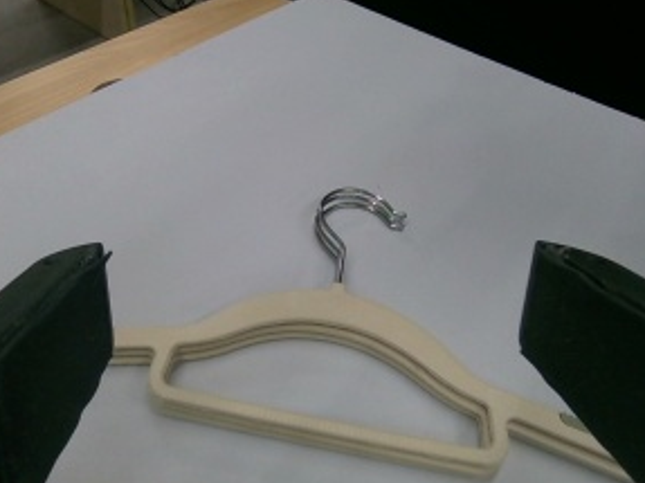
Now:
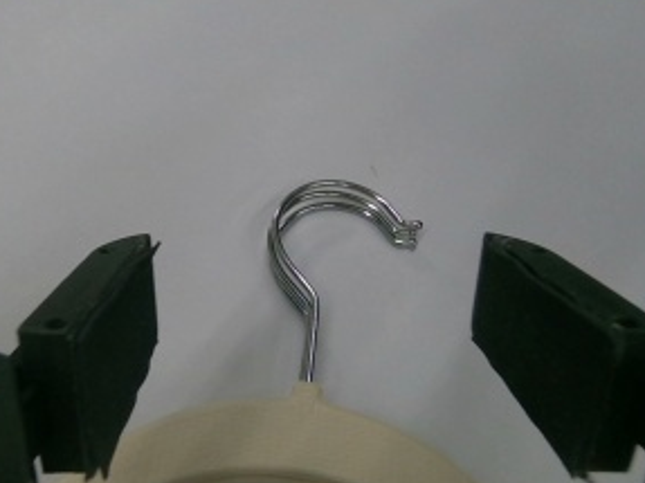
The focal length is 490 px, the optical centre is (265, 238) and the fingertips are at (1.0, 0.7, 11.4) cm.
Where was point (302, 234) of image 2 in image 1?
[335, 217]
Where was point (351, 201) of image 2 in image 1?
[363, 201]
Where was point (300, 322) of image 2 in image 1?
[333, 261]
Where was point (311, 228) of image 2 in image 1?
[340, 214]
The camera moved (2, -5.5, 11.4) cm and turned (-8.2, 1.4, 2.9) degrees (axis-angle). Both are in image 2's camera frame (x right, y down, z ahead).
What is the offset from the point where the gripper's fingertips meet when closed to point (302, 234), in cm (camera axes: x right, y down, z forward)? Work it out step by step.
Same point in image 1: (335, 217)
Lens distortion: small
Without the rotation = (335, 217) rotated by (8.2, -1.4, -2.9) degrees = (321, 143)
Disparity in y = 143 − 234 = -91 px
Pixels from centre = 143 − 238 = -95 px
Depth = (focal length × move down − pixels from centre × move ahead) / disparity = (490 × (-5.5) − (-95) × 11.4) / (-91) = (-2695 − (-1083)) / (-91) = -1612 / (-91) = 17.7 cm
Right of the camera = (x − centre x) × depth / focal length = (302 − 265) × 17.7 / 490 = 1.3 cm
Down from the camera = (y − centre y) × depth / focal length = (234 − 238) × 17.7 / 490 = -0.1 cm
From the fingertips = (right, down, depth) − fingertips = (1.3, -0.1, 17.7) − (1.0, 0.7, 11.4) = (0.3, -0.8, 6.3) cm
Between the fingers? no
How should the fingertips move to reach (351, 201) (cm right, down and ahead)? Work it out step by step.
Same point in image 1: (363, 201)
Lens distortion: small
Without the rotation = (363, 201) rotated by (8.2, -1.4, -2.9) degrees = (349, 125)
Disparity in y = 125 − 201 = -76 px
Pixels from centre = 125 − 238 = -113 px
Depth = (focal length × move down − pixels from centre × move ahead) / disparity = (490 × (-5.5) − (-113) × 11.4) / (-76) = (-2695 − (-1288.2)) / (-76) = -1406.8 / (-76) = 18.5 cm
Right of the camera = (x − centre x) × depth / focal length = (351 − 265) × 18.5 / 490 = 3.2 cm
Down from the camera = (y − centre y) × depth / focal length = (201 − 238) × 18.5 / 490 = -1.4 cm
From the fingertips = (right, down, depth) − fingertips = (3.2, -1.4, 18.5) − (1.0, 0.7, 11.4) = (2.2, -2.1, 7.1) cm
Between the fingers? no
